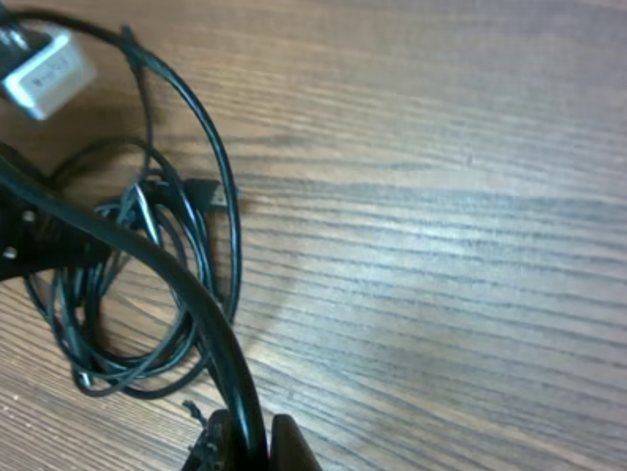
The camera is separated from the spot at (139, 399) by 29.2 centimetres.
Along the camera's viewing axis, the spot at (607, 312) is 25.6 centimetres out.
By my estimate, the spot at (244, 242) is 29.4 centimetres from the camera.
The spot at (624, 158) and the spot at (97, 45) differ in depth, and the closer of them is the spot at (624, 158).
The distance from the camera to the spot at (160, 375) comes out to 29.1 centimetres.
